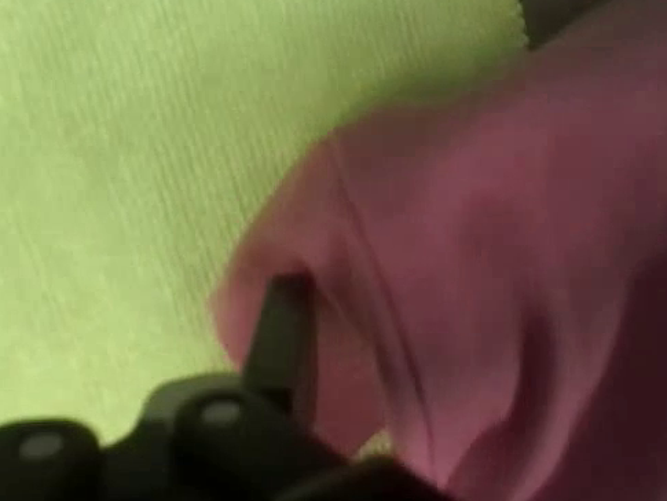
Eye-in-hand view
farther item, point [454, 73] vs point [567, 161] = point [454, 73]
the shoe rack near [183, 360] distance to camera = shoe rack not visible
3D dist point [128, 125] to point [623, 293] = 0.094 meters
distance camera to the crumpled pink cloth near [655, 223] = 0.161 meters
